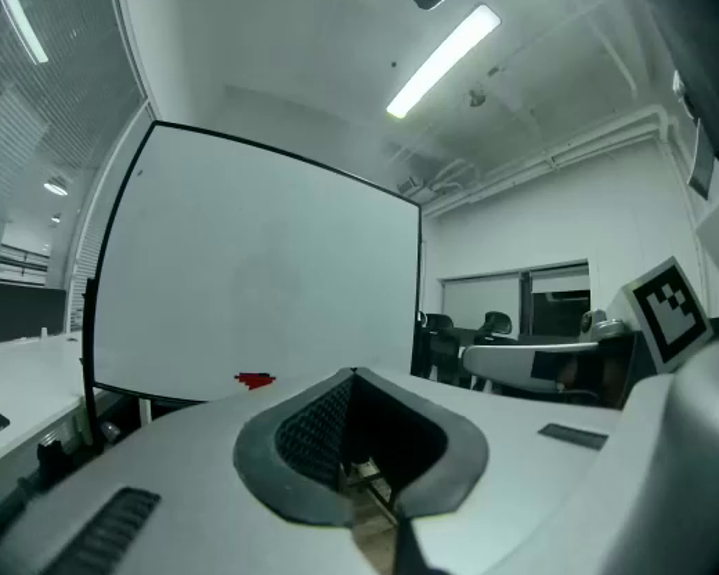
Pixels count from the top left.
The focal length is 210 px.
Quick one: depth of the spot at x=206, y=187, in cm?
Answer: ~47.3 cm.
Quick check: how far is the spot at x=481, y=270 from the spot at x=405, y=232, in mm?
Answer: ~2523 mm.
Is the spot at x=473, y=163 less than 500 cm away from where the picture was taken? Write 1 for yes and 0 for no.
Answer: 1
